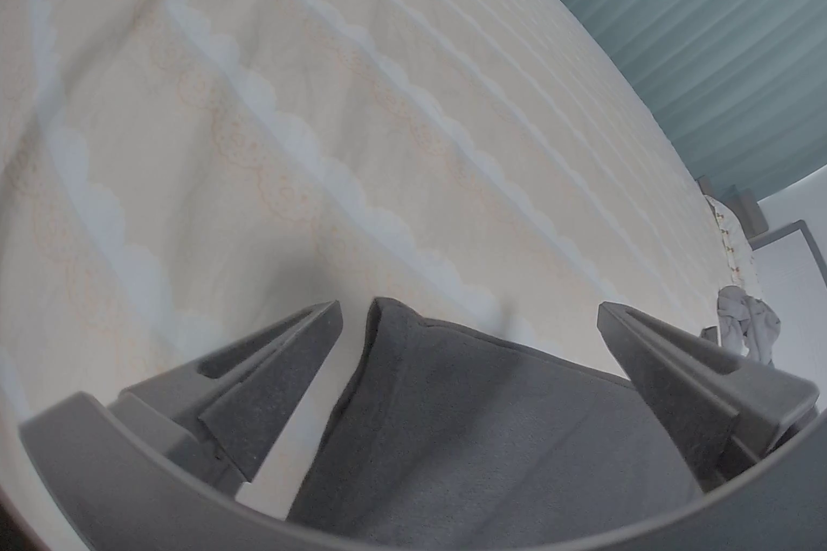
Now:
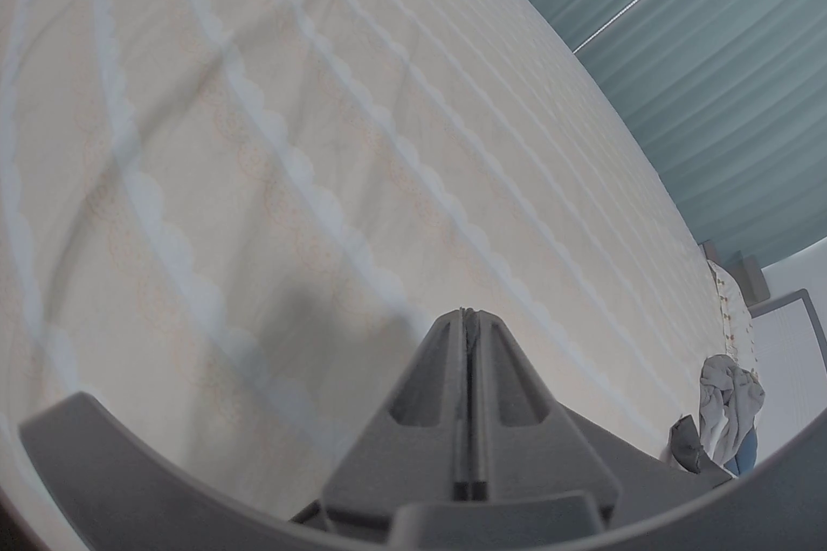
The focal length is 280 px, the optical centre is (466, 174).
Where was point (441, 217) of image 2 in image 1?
[443, 143]
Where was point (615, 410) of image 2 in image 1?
hidden
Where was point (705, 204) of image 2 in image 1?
[697, 140]
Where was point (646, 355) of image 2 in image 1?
[670, 288]
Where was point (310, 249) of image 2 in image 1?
[279, 192]
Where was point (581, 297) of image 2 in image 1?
[604, 229]
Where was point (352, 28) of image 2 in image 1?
out of view
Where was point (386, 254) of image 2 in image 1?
[381, 190]
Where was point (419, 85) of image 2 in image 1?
[397, 7]
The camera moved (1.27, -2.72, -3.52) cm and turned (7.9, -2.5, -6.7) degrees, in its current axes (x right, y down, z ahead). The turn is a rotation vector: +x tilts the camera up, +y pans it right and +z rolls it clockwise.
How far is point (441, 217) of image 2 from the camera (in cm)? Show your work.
Same point in image 1: (443, 143)
Lens distortion: small
With the camera's turn undone = (443, 143) rotated by (-7.9, 2.5, 6.7) degrees = (457, 180)
Disparity in y = 180 - 217 = -37 px
Pixels from centre = 180 - 174 = 6 px
Depth = (focal length * move down - pixels from centre * move ahead) / disparity = (280 * (-2.72) - 6 * (-3.52)) / (-37) = (-761.6 - (-21.12)) / (-37) = -740.48 / (-37) = 20.0 cm
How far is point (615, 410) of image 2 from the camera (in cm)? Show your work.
Same point in image 1: hidden, so can't triangulate
Estimated depth ≈ 21.4 cm
